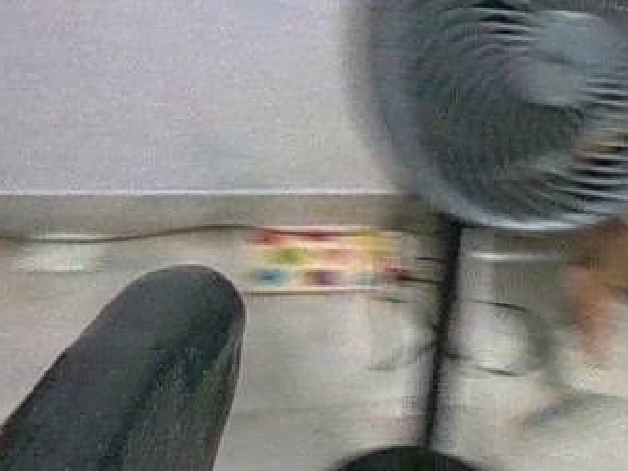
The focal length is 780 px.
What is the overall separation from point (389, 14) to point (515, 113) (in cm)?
10.8

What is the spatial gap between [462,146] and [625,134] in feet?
0.38

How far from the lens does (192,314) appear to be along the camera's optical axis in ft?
0.28

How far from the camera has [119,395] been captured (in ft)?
0.23

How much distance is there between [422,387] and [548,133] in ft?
1.19

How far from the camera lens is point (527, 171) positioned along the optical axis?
529 millimetres

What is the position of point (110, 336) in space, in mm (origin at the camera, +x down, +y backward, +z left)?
(10, -81, 20)

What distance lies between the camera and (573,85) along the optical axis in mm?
494

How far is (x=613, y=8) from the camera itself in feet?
1.60

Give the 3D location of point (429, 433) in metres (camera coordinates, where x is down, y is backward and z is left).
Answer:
(0.214, -0.820, -0.125)

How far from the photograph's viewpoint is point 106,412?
0.07 metres

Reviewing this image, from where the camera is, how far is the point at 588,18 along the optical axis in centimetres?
48.3

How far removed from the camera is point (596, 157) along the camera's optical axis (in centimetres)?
52.5

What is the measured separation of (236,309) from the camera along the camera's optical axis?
100 mm

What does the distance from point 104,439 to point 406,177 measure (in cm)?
47.1

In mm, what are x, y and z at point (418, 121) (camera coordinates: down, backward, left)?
(-75, -513, -70)
